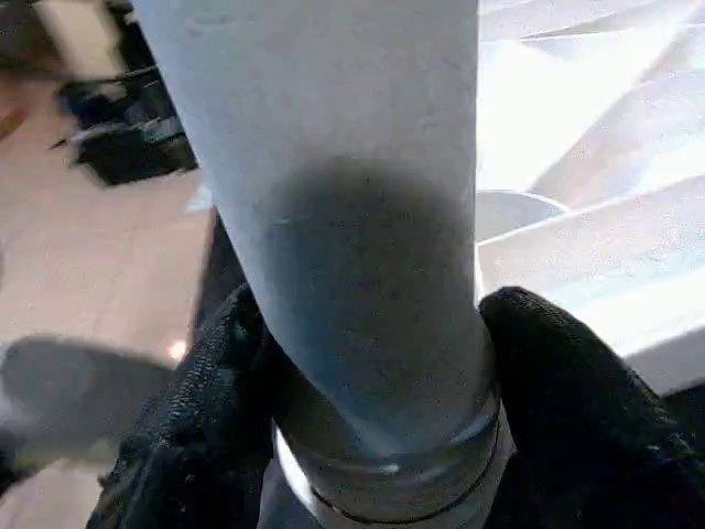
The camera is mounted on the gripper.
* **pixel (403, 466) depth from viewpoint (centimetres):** 8.4
